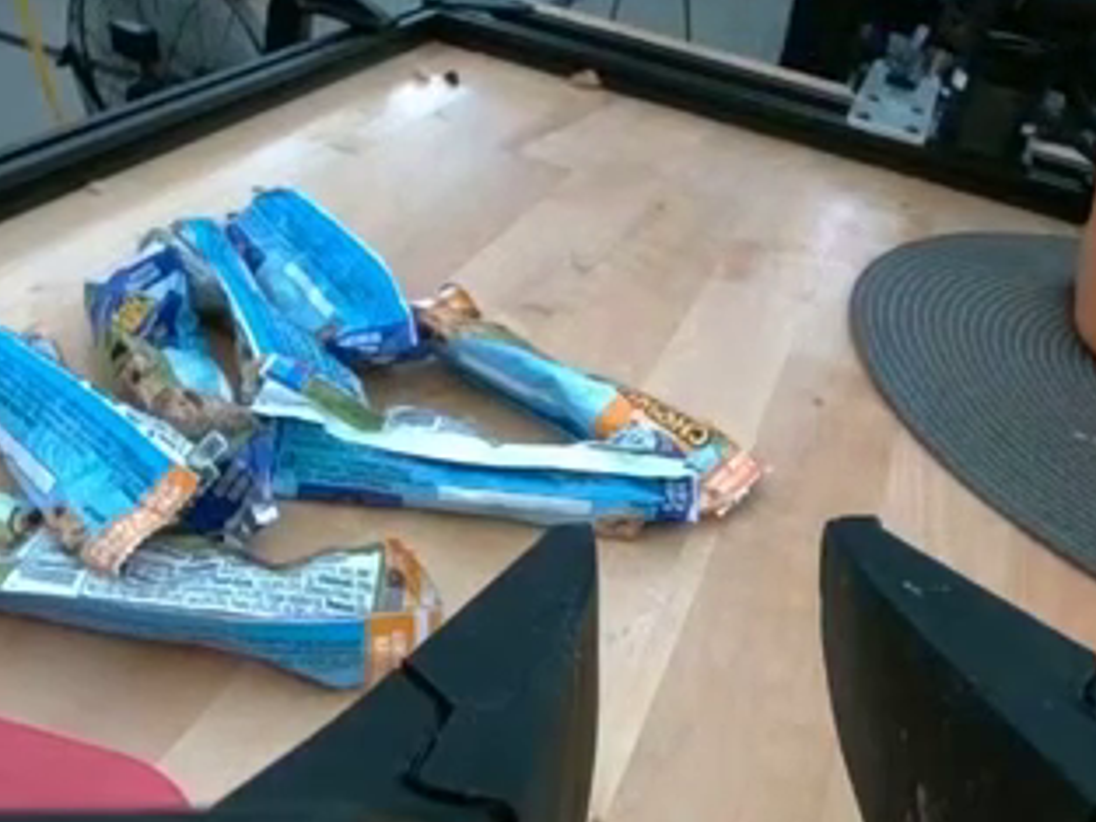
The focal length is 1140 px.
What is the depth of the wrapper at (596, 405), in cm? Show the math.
Actual size ≈ 12.8 cm
Edge pixels: (419, 304), (747, 491)
Size in pixels = √((747 - 419)² + (491 - 304)²) = 378 px
Distance = focal length × actual size / size in pixels = 1140 × 12.8 / 378 = 38.6 cm
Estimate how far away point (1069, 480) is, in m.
0.408
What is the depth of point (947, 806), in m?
0.077
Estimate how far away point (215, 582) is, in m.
0.267
